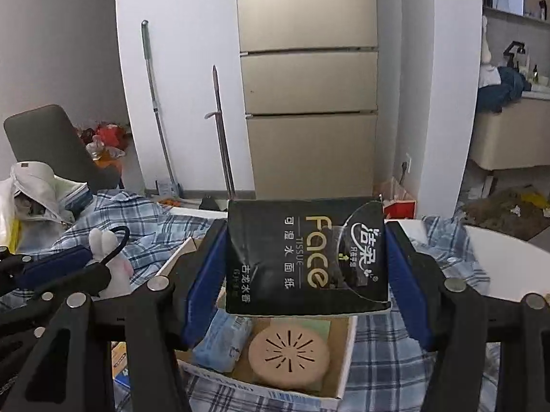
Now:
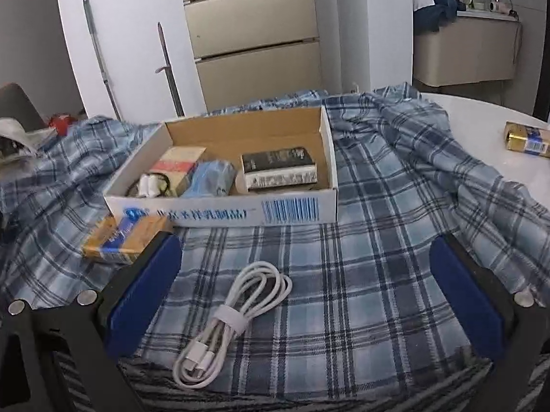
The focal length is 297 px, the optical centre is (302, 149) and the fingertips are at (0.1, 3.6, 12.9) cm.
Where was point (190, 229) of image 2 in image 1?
[199, 379]
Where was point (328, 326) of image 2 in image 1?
out of view
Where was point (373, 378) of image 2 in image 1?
out of view
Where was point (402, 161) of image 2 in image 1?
[422, 348]
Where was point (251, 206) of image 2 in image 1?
[258, 389]
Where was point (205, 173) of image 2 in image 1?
[221, 328]
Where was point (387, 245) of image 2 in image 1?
out of view
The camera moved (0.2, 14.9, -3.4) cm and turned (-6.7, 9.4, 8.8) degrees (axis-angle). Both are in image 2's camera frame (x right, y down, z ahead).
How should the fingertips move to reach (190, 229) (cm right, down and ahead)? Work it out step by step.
Match in image 1: (199, 379)
Lens distortion: too large to triangulate
Estimated depth ≈ 27.0 cm
Right of the camera ≈ -11.1 cm
Down from the camera ≈ 7.9 cm
From the fingertips = (right, down, depth) − fingertips = (-11.1, 7.9, 27.0) − (0.1, 3.6, 12.9) = (-11.2, 4.3, 14.1) cm
Between the fingers? no
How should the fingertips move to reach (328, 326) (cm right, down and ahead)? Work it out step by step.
Match in image 1: out of view, so can't triangulate
Estimated depth ≈ 17.5 cm
Right of the camera ≈ 1.7 cm
Down from the camera ≈ 12.0 cm
From the fingertips = (right, down, depth) − fingertips = (1.7, 12.0, 17.5) − (0.1, 3.6, 12.9) = (1.6, 8.4, 4.6) cm
Between the fingers? no
